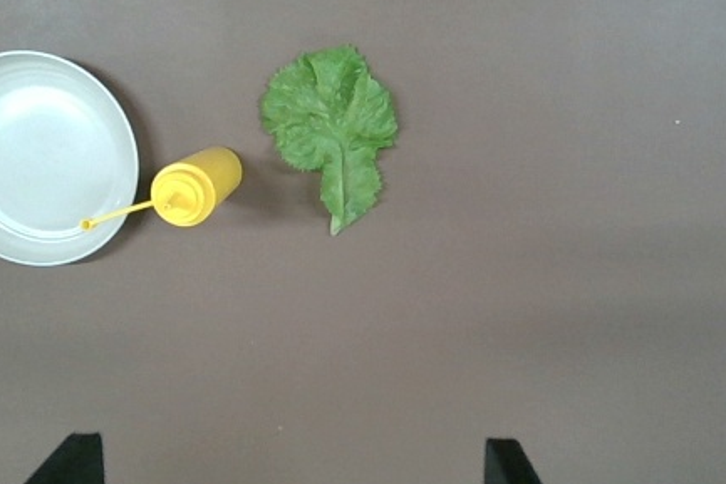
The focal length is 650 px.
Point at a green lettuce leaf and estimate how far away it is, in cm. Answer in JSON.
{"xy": [326, 109], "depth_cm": 58.9}
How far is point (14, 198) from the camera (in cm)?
62.0
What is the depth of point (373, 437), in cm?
66.9
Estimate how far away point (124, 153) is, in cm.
60.2
